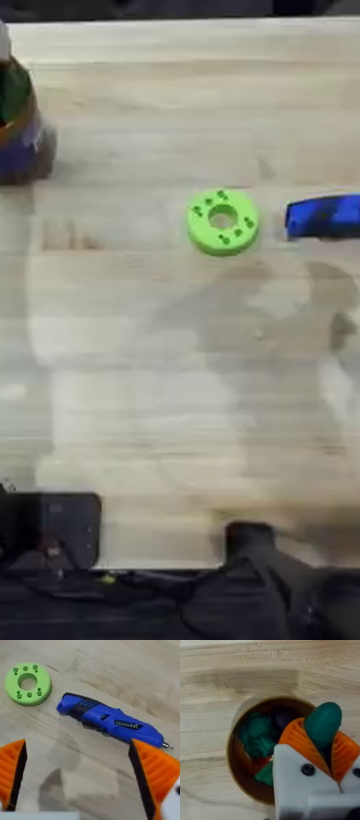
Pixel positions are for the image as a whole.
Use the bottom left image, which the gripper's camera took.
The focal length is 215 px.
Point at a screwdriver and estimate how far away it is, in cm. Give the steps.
Position in the image: (109, 724)
Endpoints: (59, 702), (165, 741)
Apparent size = √((165 − 59)² + (741 − 702)²) = 113 px
True size ≈ 20.5 cm
Depth = focal length × true size ÷ apparent size = 215 × 20.5 ÷ 113 = 39.0 cm
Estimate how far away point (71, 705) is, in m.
0.395
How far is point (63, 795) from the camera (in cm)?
38.8
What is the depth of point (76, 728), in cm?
42.1
